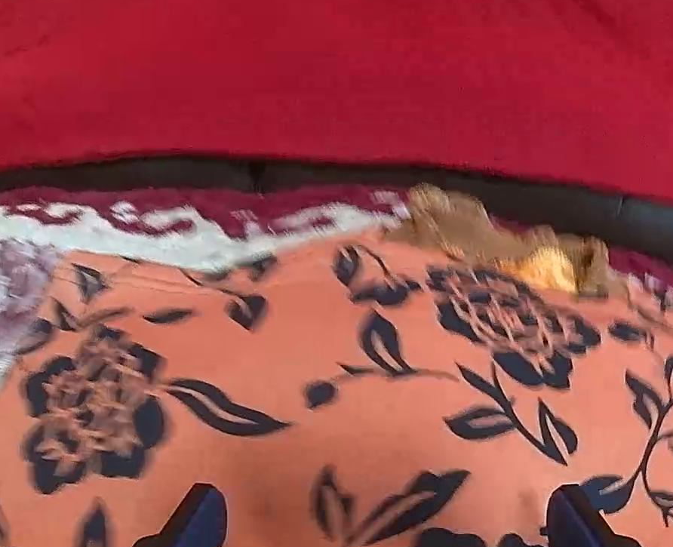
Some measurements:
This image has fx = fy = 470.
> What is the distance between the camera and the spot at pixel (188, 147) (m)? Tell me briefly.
About 0.366m.
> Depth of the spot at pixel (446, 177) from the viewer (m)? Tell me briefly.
Estimated at 0.346m.
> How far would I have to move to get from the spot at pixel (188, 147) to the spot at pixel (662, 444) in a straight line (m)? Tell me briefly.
Around 0.378m, point to point.
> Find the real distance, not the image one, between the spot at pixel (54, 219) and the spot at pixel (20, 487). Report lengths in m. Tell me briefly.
0.248m
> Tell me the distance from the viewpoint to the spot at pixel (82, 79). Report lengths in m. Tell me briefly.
Roughly 0.369m.
